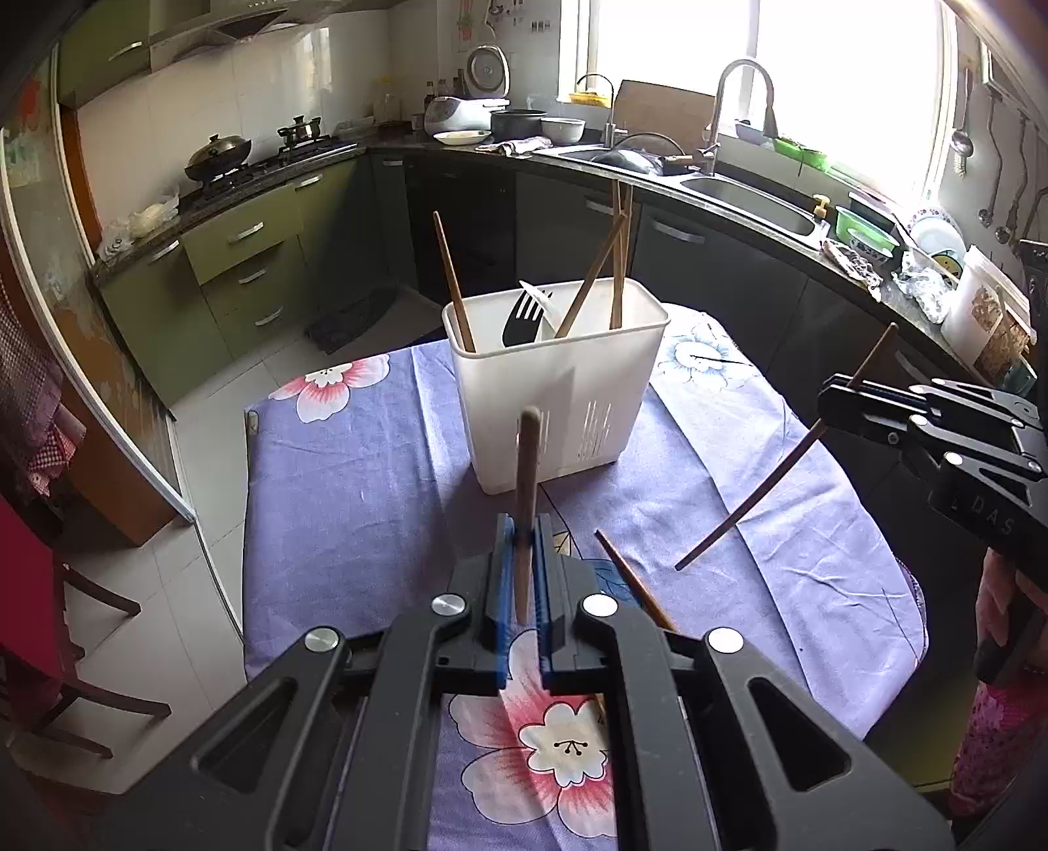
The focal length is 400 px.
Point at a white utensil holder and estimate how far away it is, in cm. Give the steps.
Location: (557, 387)
Opposite edges: (459, 402), (657, 351)
Apparent span = √((657 − 459)² + (402 − 351)²) = 204 px
Real span ≈ 13.9 cm
Distance = focal length × real span / apparent span = 400 × 13.9 / 204 = 27.3 cm
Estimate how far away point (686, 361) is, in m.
0.473
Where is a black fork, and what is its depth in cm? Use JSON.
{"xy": [523, 319], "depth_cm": 28.2}
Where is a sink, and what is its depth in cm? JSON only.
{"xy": [754, 203], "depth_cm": 91.3}
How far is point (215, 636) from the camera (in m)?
0.808
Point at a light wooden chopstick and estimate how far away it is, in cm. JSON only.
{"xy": [526, 485], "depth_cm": 11.3}
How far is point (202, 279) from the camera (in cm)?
107.8
